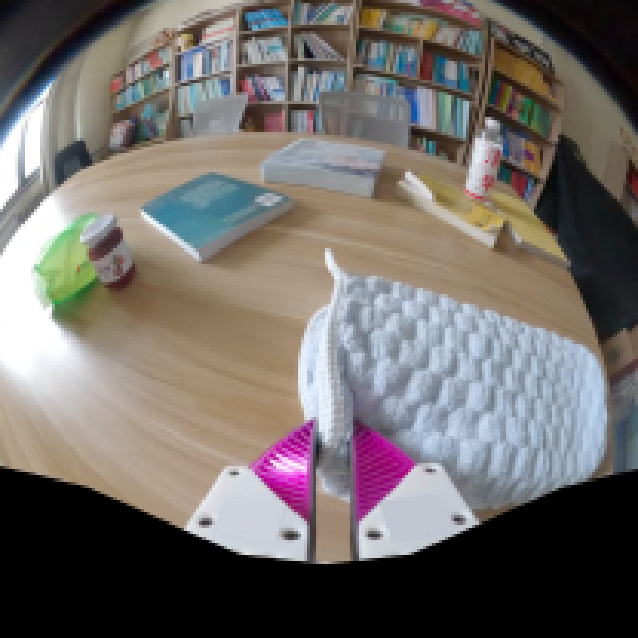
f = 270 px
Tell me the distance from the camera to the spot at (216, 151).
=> about 63.7 centimetres
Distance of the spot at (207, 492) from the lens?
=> about 15.5 centimetres
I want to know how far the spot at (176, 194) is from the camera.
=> about 40.2 centimetres
